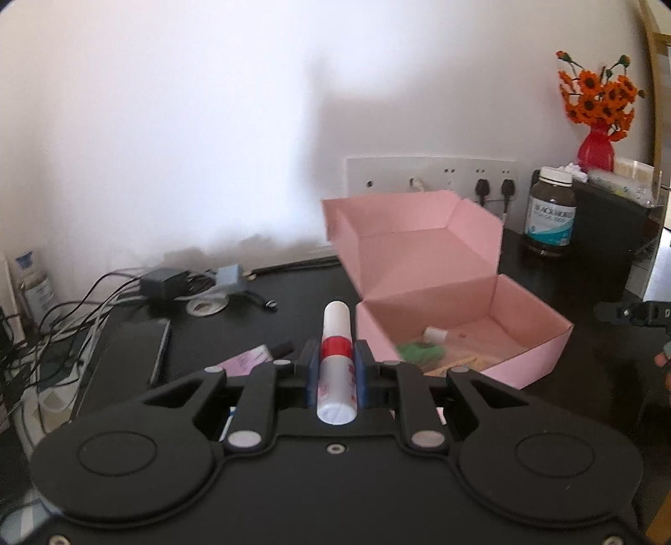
I need the actual distance from the wall at <167, 125> to the point at <333, 200>, not the on-screen one. Approximately 27.9 centimetres.
Which is further into the scene, the wall at <167, 125> or the point at <156, 249>? The point at <156, 249>.
For this image, determine the depth of the point at <268, 201>. Approximately 48.1 centimetres.
What's the length of the vector from the point at <255, 40> to the point at <156, 249>? Approximately 36.6 centimetres.
Tell me how far into the scene the point at <399, 11> sits, measured from the camera. Approximately 40.2 centimetres.
What distance is the point at <255, 40> from the camera at? Approximately 36.8 centimetres.
